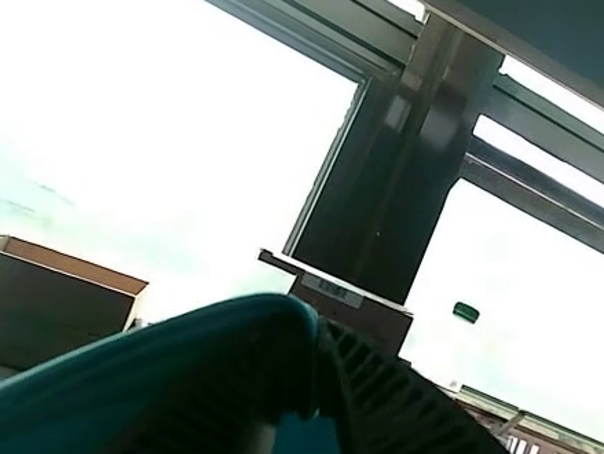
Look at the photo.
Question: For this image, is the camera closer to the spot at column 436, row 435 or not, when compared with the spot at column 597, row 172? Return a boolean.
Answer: True

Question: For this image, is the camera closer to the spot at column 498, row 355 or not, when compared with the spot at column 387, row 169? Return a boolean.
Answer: False

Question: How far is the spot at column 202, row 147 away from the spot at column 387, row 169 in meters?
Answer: Around 0.294 meters

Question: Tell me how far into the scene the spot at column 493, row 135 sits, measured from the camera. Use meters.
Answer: Around 1.036 meters

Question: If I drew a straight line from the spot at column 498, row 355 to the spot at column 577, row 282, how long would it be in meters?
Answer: Around 0.191 meters

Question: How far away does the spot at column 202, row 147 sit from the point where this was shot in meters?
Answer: Around 1.000 meters

